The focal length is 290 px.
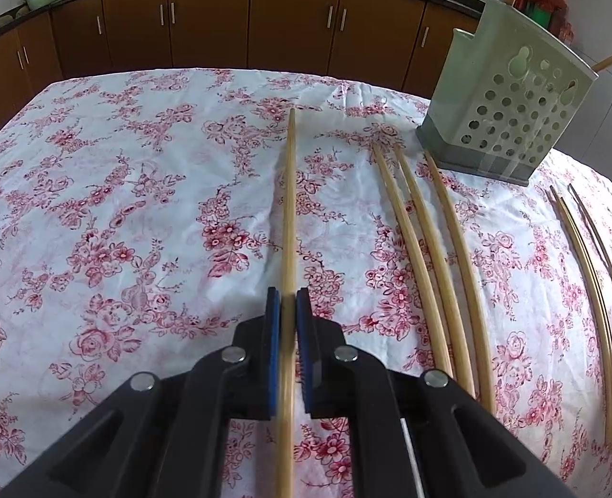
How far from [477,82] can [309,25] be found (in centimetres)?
118.0

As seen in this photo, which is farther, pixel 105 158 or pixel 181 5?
pixel 181 5

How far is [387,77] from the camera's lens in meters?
1.18

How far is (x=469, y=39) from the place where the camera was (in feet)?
0.46

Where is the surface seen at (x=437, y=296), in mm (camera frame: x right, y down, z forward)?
(70, 26, 144)

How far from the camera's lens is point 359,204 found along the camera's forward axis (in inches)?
6.84

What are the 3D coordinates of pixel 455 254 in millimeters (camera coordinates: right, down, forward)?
(92, 4, 164)

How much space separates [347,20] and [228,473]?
1.37 m

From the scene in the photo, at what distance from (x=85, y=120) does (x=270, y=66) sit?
1192 mm

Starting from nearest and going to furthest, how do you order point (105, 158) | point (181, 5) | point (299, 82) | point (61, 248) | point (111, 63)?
1. point (61, 248)
2. point (105, 158)
3. point (299, 82)
4. point (181, 5)
5. point (111, 63)

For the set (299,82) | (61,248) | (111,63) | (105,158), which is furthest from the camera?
(111,63)

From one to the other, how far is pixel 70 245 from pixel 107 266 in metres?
0.03

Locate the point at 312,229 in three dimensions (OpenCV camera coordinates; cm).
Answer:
(0.4, -1.1, 15.8)

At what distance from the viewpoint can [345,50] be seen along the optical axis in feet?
3.53

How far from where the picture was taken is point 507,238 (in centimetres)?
18.0

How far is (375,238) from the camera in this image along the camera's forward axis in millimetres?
160

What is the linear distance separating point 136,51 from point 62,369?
153.6cm

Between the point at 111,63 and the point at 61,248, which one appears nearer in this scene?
the point at 61,248

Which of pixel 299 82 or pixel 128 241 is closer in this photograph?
pixel 128 241

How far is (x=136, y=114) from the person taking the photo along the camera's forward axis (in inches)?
7.96

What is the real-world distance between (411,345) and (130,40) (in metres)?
1.59

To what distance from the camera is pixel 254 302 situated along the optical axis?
129 mm

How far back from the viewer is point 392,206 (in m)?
0.18
